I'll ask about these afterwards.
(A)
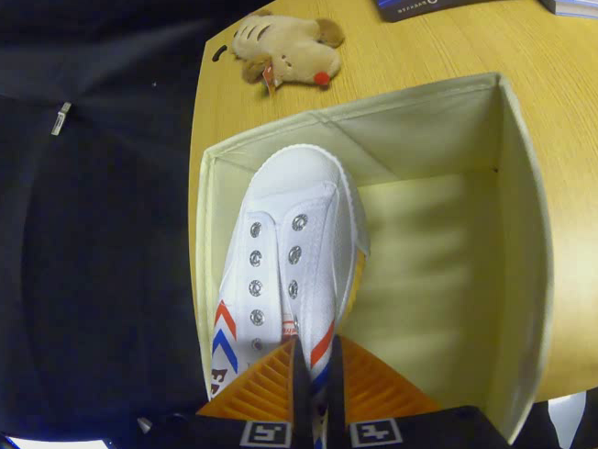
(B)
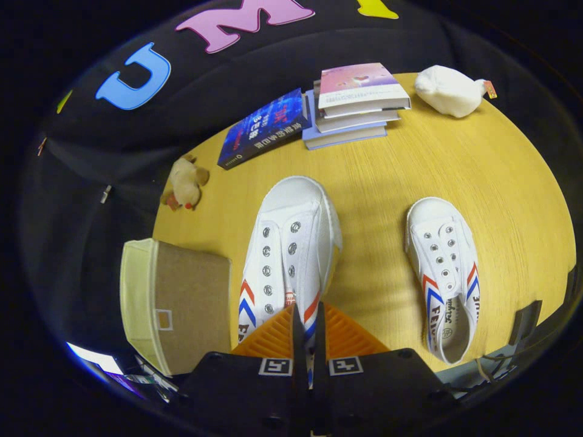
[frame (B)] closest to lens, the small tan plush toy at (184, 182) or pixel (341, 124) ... pixel (341, 124)
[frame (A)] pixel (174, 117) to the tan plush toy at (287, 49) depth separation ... 47.1 cm
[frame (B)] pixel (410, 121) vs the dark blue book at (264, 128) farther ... the dark blue book at (264, 128)
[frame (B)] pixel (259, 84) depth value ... 50.5 cm
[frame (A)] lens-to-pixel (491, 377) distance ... 21.3 cm
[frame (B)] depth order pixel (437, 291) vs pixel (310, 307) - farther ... pixel (437, 291)
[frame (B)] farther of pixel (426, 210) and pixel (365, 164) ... pixel (365, 164)
